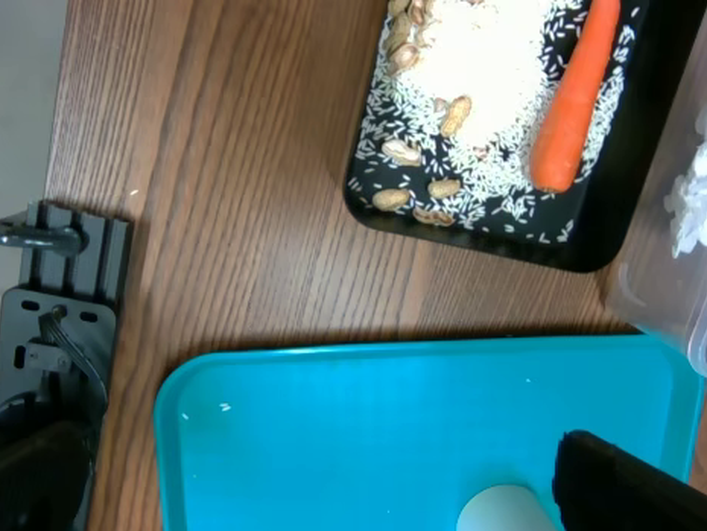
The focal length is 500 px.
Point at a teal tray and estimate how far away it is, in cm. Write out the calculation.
Pixel: (332, 446)
Edges: (158, 455), (695, 434)
Size in the image = sqrt((695 - 158)^2 + (455 - 434)^2) = 537 px
Physical size ≈ 41.6 cm
Distance = focal length * physical size / size in the image = 500 * 41.6 / 537 = 38.7 cm
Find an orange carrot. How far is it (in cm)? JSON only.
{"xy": [558, 146], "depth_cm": 31.0}
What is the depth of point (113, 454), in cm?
35.8
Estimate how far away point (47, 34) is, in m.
1.00
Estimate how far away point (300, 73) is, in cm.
31.3
